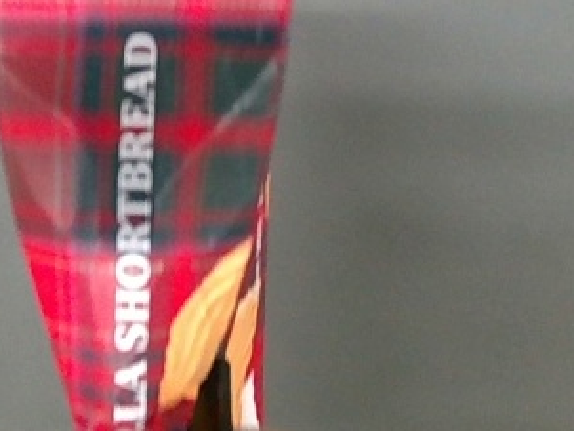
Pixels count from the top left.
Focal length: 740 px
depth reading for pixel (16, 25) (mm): 83
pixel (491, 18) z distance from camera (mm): 389
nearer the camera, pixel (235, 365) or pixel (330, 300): pixel (235, 365)
